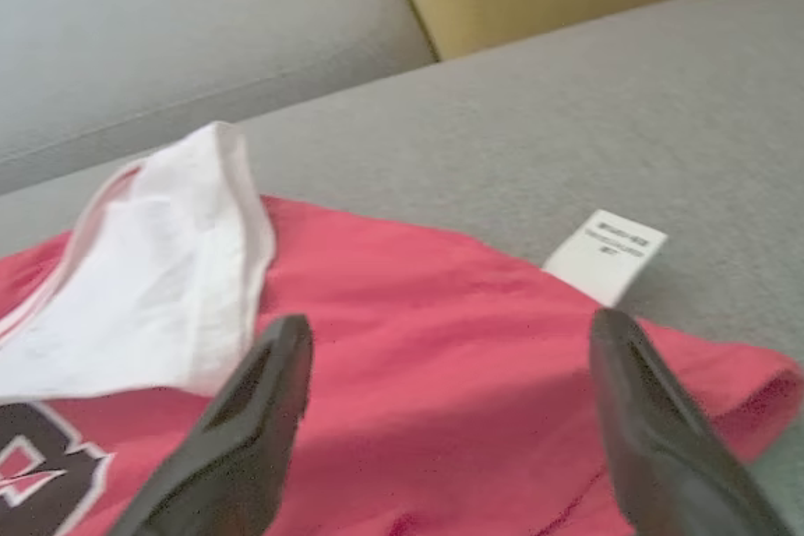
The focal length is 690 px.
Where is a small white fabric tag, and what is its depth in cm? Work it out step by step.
Location: (609, 249)
Opposite edges: (578, 230), (635, 277)
Span in pixels = √((635 - 578)² + (277 - 230)²) = 74 px
Physical span ≈ 2.5 cm
Distance = focal length × physical span / span in pixels = 690 × 2.5 / 74 = 23.3 cm
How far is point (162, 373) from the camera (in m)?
0.219
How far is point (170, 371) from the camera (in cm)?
21.9
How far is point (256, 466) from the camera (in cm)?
8.4
